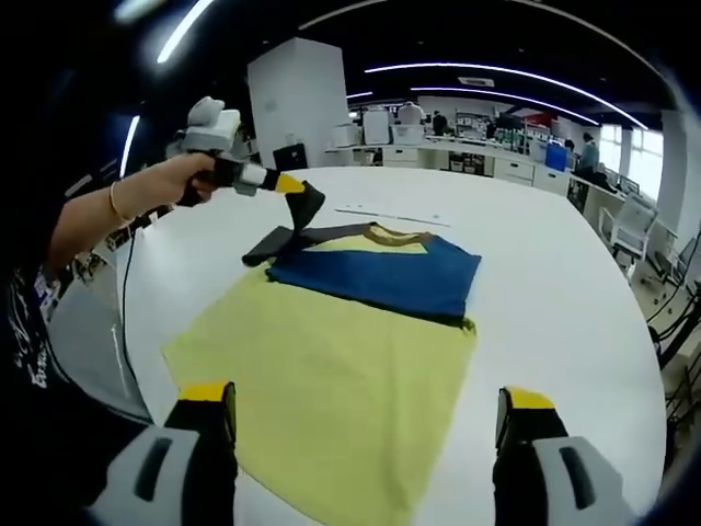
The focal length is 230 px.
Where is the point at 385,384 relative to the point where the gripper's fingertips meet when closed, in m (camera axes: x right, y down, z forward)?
(0.010, 0.040, 0.069)

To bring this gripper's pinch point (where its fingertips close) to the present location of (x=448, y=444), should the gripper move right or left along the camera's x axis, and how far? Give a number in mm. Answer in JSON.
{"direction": "right", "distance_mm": 58}

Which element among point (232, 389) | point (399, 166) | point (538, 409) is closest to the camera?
point (538, 409)

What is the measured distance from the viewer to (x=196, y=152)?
18.8 centimetres

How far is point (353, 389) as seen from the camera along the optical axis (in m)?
0.196

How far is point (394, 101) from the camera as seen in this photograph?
483.1 centimetres

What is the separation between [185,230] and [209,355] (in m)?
0.731

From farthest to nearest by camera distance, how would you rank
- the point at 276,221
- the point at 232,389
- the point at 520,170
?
the point at 520,170 > the point at 276,221 > the point at 232,389

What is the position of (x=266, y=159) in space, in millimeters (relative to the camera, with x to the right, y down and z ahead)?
(-1339, -1693, 2727)

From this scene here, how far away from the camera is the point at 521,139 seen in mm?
3500

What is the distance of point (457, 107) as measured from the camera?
444.5 centimetres

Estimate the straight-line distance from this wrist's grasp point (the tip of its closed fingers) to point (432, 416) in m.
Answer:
0.085

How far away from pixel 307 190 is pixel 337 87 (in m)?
3.455

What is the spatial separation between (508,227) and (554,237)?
126 millimetres

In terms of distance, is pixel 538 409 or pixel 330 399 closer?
pixel 538 409

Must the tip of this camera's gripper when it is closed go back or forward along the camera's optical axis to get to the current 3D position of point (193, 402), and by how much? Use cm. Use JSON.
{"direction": "back", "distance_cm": 6.1}

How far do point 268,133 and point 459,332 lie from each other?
10.863 feet

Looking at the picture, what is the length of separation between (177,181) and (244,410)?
0.853ft

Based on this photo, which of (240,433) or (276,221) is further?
(276,221)

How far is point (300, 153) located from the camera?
2.404 m

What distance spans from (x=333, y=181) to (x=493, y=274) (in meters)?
0.754

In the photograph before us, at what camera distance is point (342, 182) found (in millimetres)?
845

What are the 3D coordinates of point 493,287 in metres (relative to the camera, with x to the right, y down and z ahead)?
(0.183, 0.011, 0.286)

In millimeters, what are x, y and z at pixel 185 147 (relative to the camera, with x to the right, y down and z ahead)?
(-207, -156, 177)

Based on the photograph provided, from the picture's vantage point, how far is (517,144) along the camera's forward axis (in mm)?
3581

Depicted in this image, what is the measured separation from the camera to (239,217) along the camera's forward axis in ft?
2.167
